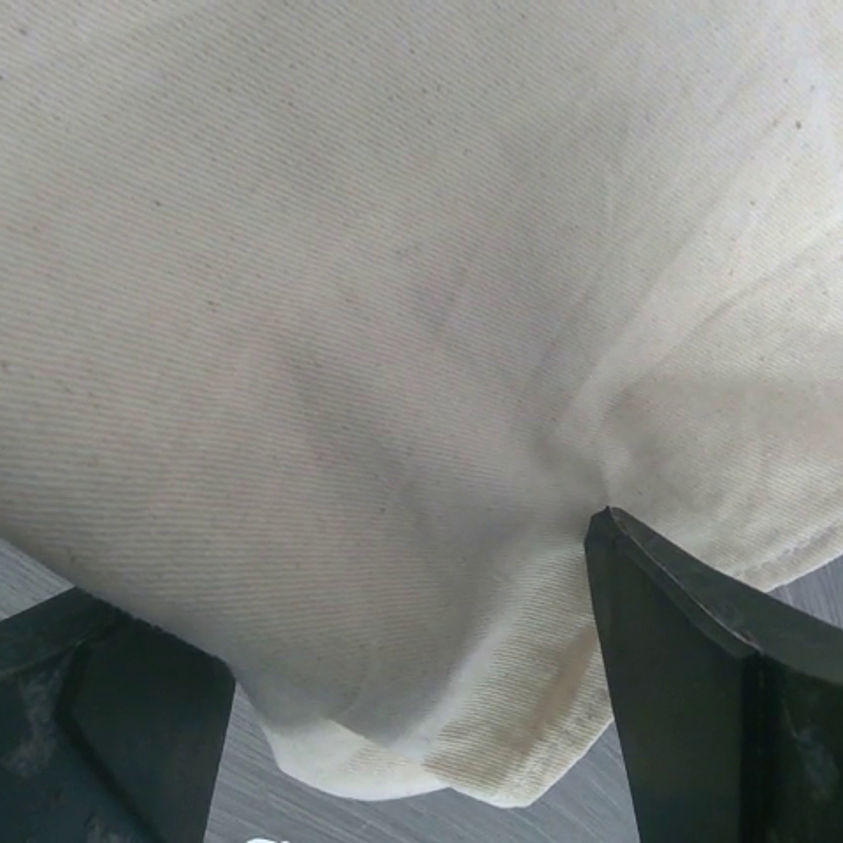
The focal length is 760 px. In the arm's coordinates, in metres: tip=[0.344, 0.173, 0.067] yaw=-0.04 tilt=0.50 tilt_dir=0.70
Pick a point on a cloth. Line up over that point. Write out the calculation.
Cloth: pixel (281, 290)
Going straight down, the gripper lands at: (419, 523)
Offset right in the image ≈ -0.024 m
Offset up in the image ≈ 0.056 m
Image right, in the arm's axes = (cos(yaw), sin(yaw)) = (cos(-0.04), sin(-0.04)) = (0.999, -0.040)
Image up, in the arm's axes = (-sin(yaw), cos(yaw)) = (0.040, 0.999)
Move = offset right × image right + offset up × image up = -0.024 × (0.999, -0.040) + 0.056 × (0.040, 0.999) = (-0.022, 0.057) m
Goal = tip + move = (0.344, 0.173) + (-0.022, 0.057) = (0.322, 0.230) m
Length of the move = √((-0.022)² + 0.057²) = 0.061 m
Lined up to begin with (within 0.02 m)? 0.061 ≥ 0.02, so no
